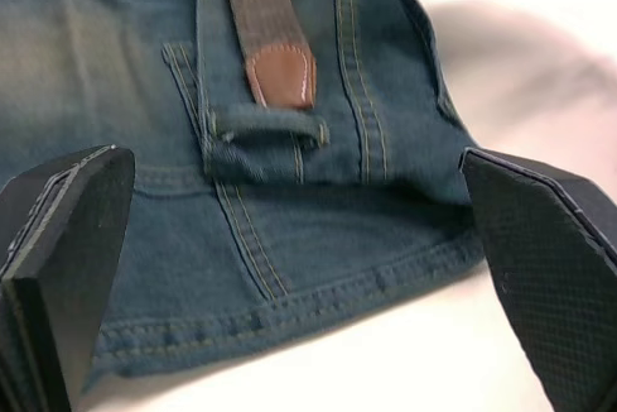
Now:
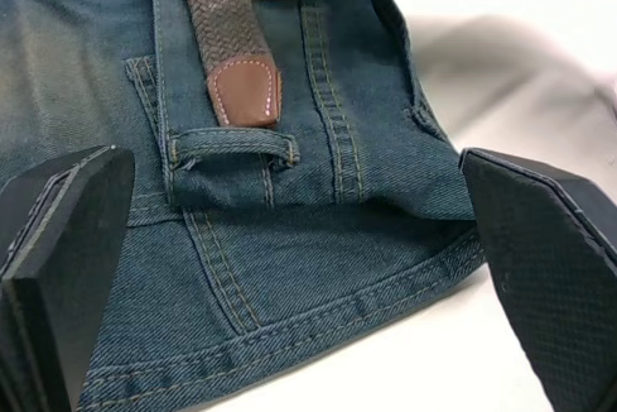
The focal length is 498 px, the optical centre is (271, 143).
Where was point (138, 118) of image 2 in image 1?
[174, 97]
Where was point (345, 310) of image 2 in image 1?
[366, 284]
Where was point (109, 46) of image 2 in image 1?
[147, 30]
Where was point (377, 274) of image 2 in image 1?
[397, 253]
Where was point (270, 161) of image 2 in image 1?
[301, 141]
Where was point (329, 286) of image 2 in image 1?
[353, 260]
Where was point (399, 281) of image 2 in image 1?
[417, 261]
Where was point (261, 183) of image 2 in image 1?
[293, 161]
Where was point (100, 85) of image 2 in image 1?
[139, 65]
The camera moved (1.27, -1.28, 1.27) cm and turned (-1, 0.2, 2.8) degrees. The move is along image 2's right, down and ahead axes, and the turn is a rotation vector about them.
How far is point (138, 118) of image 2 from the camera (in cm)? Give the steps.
Same point in image 1: (174, 97)
Lens distortion: small
With the camera's turn undone = (174, 97) rotated by (1, -0.2, -2.8) degrees = (170, 93)
Shift in x = 170 - 138 = 32 px
Pixels from centre = 170 - 271 = -101 px
Depth = (focal length × move right - pixels from centre × move ahead) / shift = (498 × 1.27 - (-101) × 1.27) / 32 = (632.46 - (-128.27)) / 32 = 760.73 / 32 = 23.8 cm
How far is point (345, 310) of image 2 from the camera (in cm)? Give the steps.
Same point in image 1: (366, 284)
Lens distortion: small
With the camera's turn undone = (366, 284) rotated by (1, -0.2, -2.8) degrees = (370, 270)
Shift in y = 270 - 310 = -40 px
Pixels from centre = 270 - 143 = 127 px
Depth = (focal length × move down - pixels from centre × move ahead) / shift = (498 × (-1.28) - 127 × 1.27) / (-40) = (-637.44 - 161.29) / (-40) = -798.73 / (-40) = 20.0 cm
